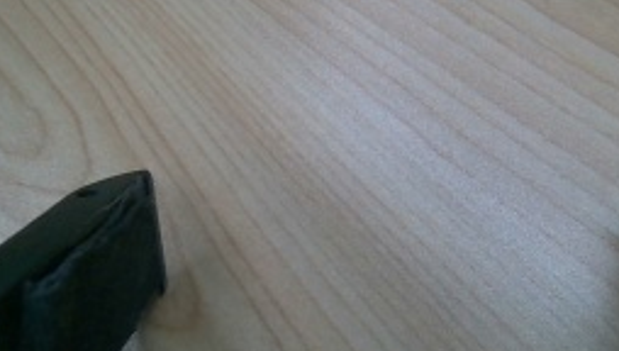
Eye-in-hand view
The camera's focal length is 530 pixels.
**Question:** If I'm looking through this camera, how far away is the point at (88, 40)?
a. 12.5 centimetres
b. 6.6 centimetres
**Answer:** a

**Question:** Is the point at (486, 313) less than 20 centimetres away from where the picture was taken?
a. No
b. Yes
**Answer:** b

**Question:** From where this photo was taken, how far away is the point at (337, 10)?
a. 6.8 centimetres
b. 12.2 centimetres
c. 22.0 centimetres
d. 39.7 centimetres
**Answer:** b

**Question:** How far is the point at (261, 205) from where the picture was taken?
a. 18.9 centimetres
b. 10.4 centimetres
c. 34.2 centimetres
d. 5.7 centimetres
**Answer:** b

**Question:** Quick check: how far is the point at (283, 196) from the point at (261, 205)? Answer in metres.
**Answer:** 0.005 metres

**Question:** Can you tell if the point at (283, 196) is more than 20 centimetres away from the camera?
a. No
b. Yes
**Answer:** a

